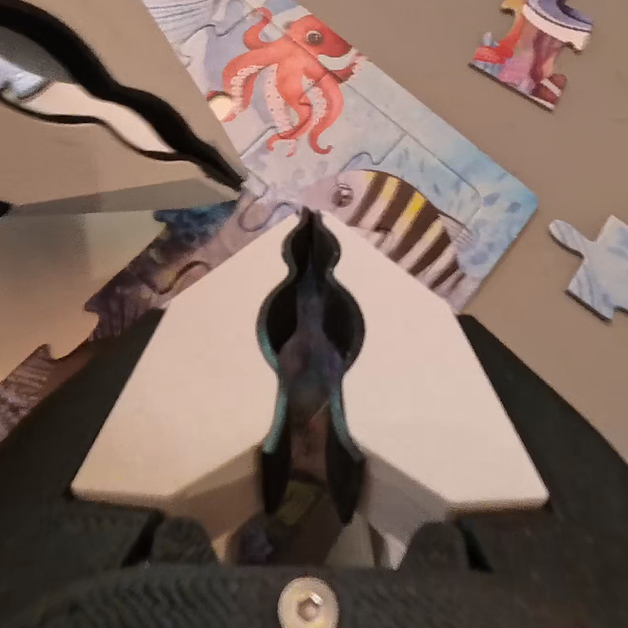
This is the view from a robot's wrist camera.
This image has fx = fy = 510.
Distance, the octopus seen at (x=290, y=75) to the point at (x=18, y=329)? about 11.4 cm
Is the point at (x=68, y=503) further away from the camera than the octopus seen at (x=290, y=75)? no
Roughly how far is the point at (x=318, y=171) from the point at (x=197, y=428) in the actual scene? about 10.6 cm
The point at (x=157, y=85) from the point at (x=68, y=503), distance? about 9.0 cm
Camera-to-point at (x=18, y=329) range? about 14.0 cm
Give the depth of the point at (x=385, y=154) relative to the camera. about 16.3 cm
